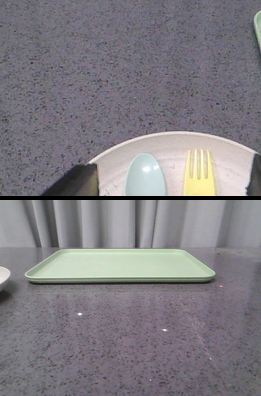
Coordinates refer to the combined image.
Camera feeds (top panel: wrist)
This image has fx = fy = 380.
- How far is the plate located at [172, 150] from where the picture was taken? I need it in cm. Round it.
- Somewhere near 32 cm.
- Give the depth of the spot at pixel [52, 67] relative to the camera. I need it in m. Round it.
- Approximately 0.42 m.
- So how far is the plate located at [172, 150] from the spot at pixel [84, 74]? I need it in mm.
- Roughly 141 mm in a straight line.
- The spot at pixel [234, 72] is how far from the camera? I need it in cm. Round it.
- The depth is 40 cm.
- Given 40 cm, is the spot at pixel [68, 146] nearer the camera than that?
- yes
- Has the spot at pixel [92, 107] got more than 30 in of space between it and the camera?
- no
